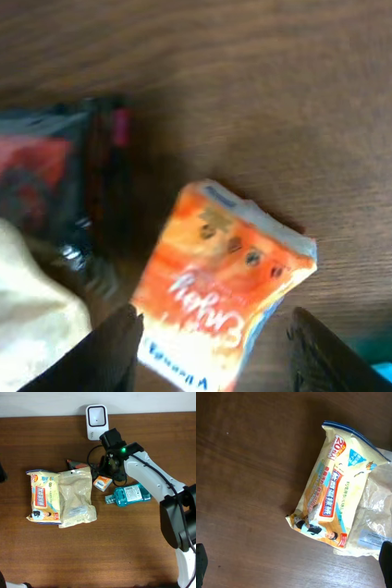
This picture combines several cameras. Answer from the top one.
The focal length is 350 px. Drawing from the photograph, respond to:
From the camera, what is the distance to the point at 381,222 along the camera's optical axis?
0.420ft

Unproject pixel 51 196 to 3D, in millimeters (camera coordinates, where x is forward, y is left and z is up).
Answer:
(147, 59, 0)

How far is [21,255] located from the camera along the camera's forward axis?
0.421ft

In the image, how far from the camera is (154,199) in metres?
0.15

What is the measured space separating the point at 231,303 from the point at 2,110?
136 mm

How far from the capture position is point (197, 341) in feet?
0.41

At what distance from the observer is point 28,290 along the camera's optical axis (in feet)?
0.47

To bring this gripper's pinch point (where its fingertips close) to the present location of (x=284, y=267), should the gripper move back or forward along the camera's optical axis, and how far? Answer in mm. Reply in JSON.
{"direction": "forward", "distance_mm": 20}

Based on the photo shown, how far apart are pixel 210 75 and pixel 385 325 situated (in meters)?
0.12

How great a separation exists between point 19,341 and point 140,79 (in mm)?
121

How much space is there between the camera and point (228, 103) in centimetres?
13.6

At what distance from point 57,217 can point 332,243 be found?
0.11m

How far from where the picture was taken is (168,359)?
0.13m

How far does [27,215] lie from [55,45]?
7.3 cm

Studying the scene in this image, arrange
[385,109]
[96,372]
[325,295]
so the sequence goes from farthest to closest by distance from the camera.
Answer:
[325,295] > [385,109] > [96,372]

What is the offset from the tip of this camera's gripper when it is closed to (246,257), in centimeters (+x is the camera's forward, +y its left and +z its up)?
(2.2, -1.3, 1.4)

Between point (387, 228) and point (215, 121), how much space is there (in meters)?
0.08

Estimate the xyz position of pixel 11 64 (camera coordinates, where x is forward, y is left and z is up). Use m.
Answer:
(0.162, 0.083, 0.059)

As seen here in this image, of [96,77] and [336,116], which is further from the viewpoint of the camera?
[96,77]

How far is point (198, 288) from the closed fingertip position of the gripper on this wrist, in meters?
0.03

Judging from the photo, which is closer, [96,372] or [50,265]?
[96,372]

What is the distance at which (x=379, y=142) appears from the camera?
122mm

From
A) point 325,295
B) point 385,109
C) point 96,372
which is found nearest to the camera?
point 96,372

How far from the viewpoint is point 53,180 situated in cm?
14.7

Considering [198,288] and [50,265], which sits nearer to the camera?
[198,288]

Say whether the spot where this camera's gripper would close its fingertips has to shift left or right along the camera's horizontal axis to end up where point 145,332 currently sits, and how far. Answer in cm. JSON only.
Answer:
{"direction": "left", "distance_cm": 2.3}

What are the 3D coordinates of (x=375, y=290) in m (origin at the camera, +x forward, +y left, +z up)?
(0.134, -0.070, -0.037)
